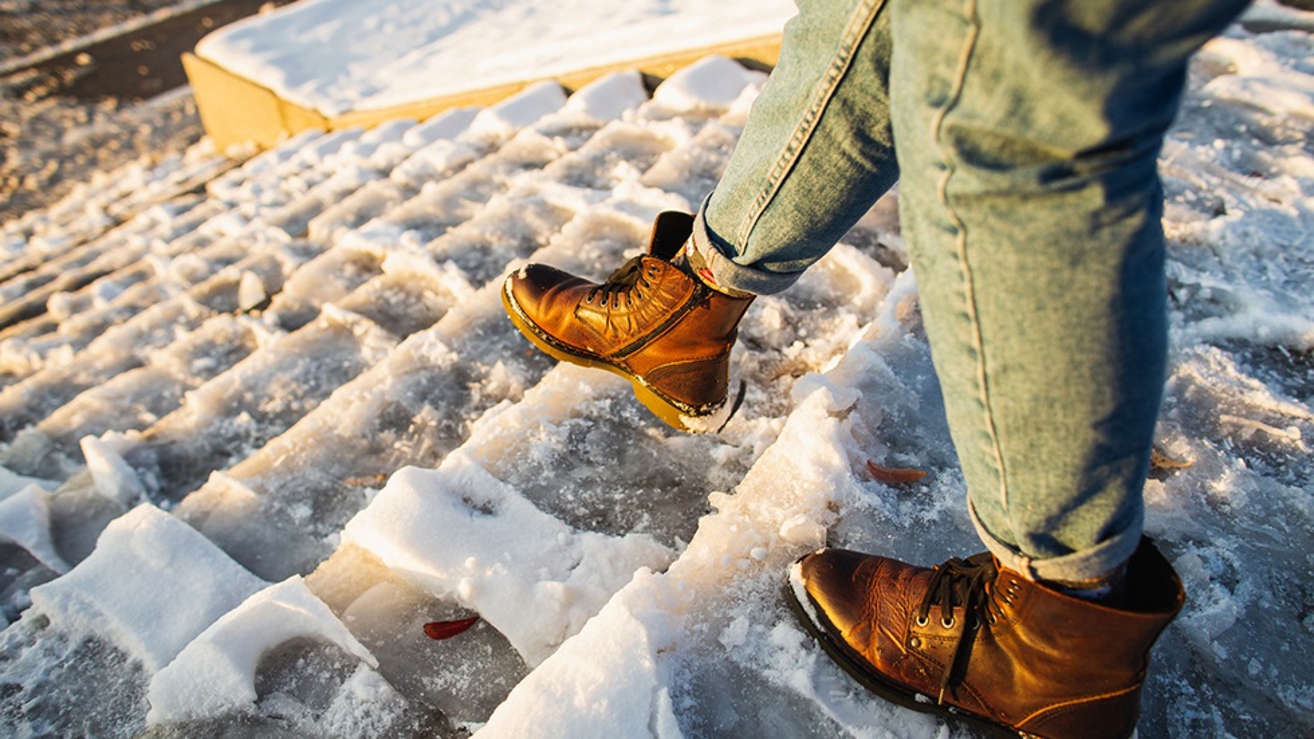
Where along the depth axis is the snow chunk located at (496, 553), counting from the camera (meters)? 1.084m.
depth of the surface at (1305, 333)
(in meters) 1.327m.
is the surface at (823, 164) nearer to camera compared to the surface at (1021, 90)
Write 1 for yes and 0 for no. 0
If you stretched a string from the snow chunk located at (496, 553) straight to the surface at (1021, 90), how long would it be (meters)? 0.761m.
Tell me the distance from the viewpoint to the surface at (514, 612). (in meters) 1.027m.
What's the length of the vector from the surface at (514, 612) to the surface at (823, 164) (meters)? 0.600m.
